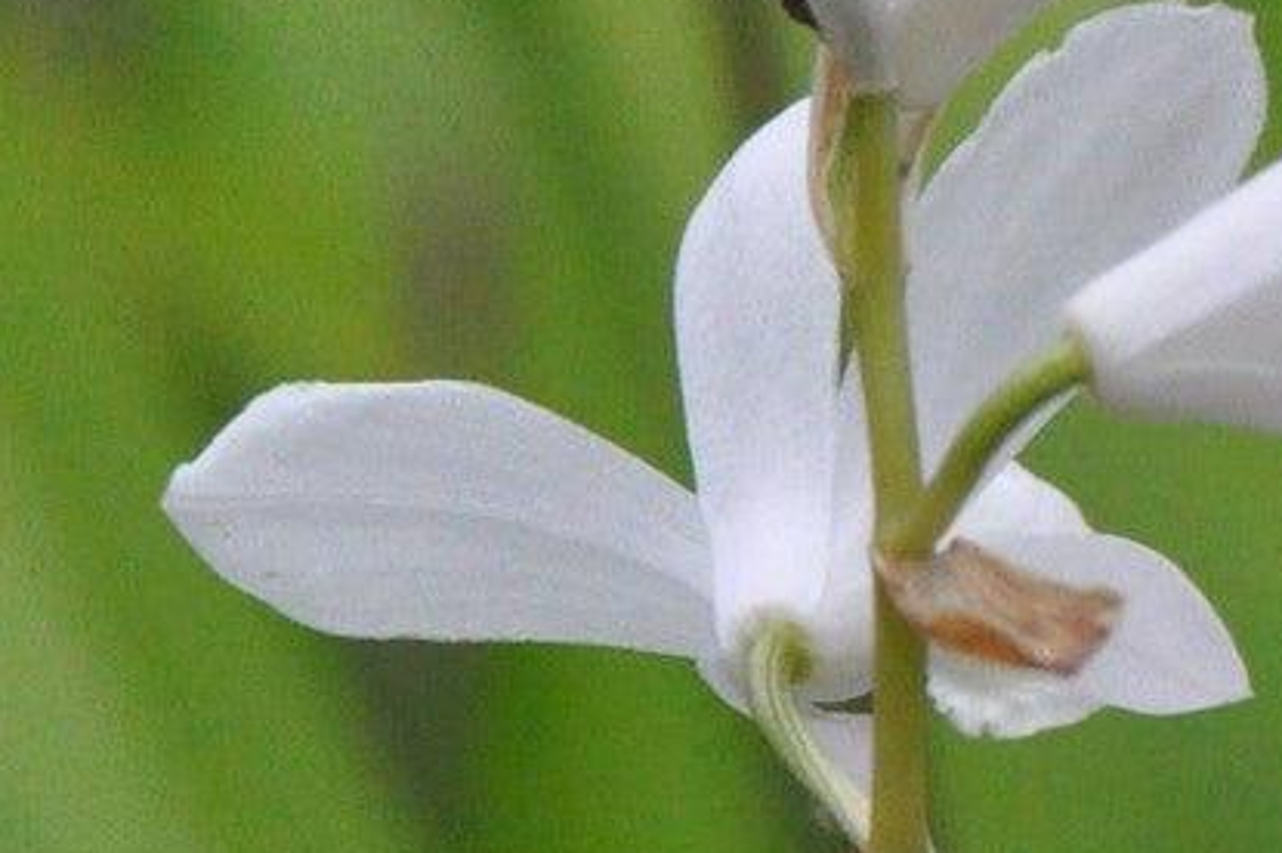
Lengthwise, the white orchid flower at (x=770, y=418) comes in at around 4cm.
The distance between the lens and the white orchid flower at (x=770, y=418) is 30cm.
